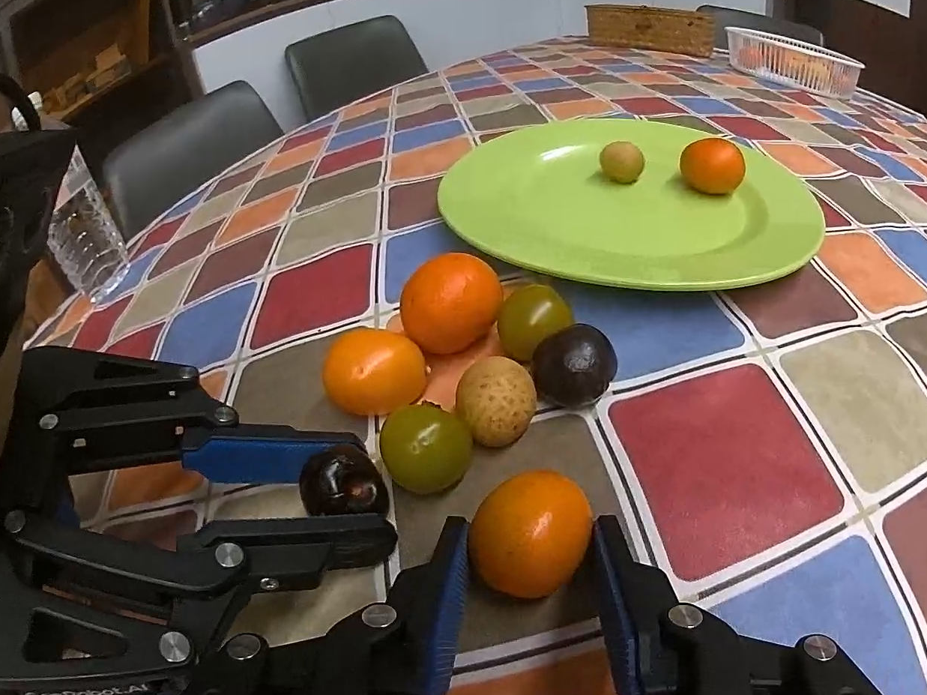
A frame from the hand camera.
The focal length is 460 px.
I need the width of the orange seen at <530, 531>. 2.9cm.
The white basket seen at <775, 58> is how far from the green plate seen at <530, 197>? 65.2cm.
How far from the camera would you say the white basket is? 51.4cm.
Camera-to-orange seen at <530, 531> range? 10.4cm.
